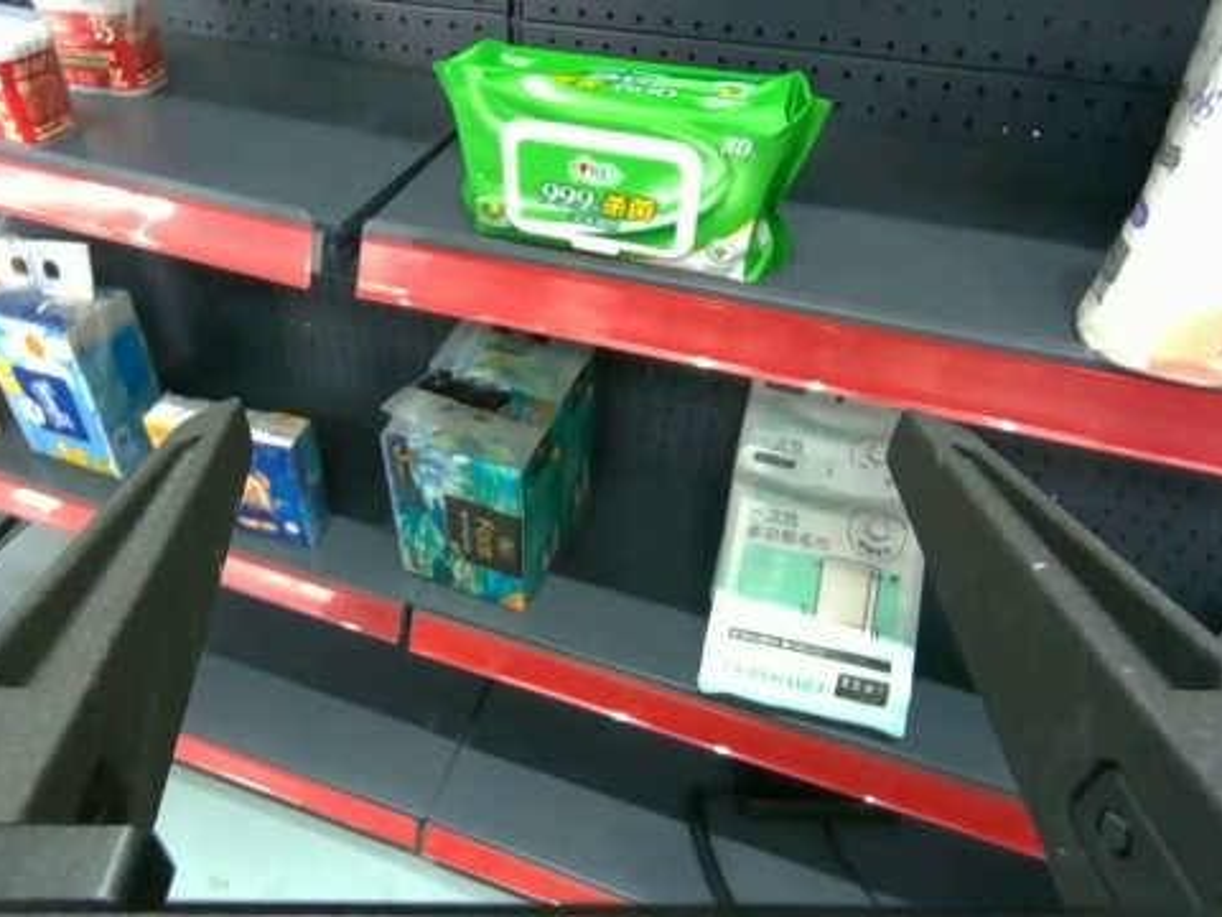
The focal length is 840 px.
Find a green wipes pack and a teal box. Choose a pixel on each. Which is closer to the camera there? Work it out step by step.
Green wipes pack: pixel (635, 156), depth ≈ 44.9 cm
Teal box: pixel (64, 345), depth ≈ 78.2 cm
Compare the depths: 44.9 < 78.2
Closer to the camera: green wipes pack
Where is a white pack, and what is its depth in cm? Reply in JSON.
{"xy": [1207, 301], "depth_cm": 39.2}
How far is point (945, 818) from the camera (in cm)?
68.1
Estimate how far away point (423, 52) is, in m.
0.737
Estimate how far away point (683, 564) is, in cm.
83.6
